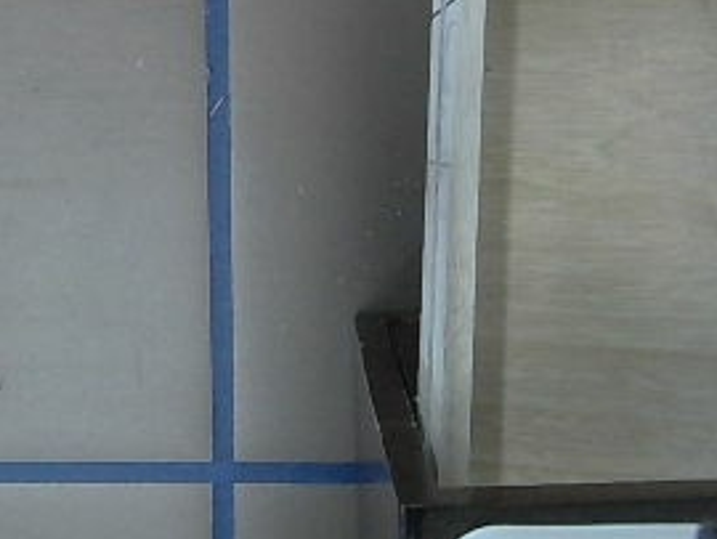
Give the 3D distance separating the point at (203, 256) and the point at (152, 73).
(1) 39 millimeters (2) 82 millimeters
2
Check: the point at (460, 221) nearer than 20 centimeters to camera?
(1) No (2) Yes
1
